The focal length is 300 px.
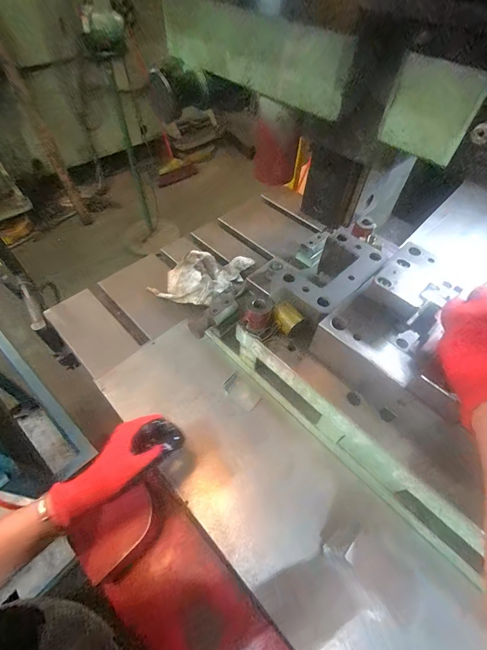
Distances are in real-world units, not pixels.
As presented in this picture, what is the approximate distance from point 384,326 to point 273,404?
0.243 m

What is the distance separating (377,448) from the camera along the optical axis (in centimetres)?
41.1

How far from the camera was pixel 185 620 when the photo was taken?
466 millimetres

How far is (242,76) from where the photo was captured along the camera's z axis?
233mm

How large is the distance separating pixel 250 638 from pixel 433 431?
41.1cm

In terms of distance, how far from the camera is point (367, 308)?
1.430ft

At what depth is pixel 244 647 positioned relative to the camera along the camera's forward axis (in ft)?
1.461

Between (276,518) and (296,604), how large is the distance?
3.82 inches

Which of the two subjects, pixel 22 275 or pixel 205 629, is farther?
pixel 22 275

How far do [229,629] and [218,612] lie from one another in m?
0.026

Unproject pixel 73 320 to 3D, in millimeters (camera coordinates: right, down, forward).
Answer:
(-401, -11, 715)

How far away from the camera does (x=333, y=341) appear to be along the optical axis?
0.447 metres

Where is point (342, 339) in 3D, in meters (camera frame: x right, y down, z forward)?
(0.133, 0.019, 0.405)

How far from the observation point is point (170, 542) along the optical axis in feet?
1.678

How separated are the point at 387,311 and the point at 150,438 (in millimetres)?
365

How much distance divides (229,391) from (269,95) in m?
0.445

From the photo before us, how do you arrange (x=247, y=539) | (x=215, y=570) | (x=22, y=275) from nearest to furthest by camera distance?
(x=247, y=539), (x=215, y=570), (x=22, y=275)

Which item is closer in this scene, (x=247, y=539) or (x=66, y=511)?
(x=66, y=511)

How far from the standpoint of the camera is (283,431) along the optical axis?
21.11 inches

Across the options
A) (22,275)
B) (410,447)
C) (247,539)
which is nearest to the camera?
(410,447)

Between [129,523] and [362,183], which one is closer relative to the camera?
[362,183]

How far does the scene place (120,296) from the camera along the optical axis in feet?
2.459

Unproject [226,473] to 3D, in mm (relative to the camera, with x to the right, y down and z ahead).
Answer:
(-27, 241, 493)
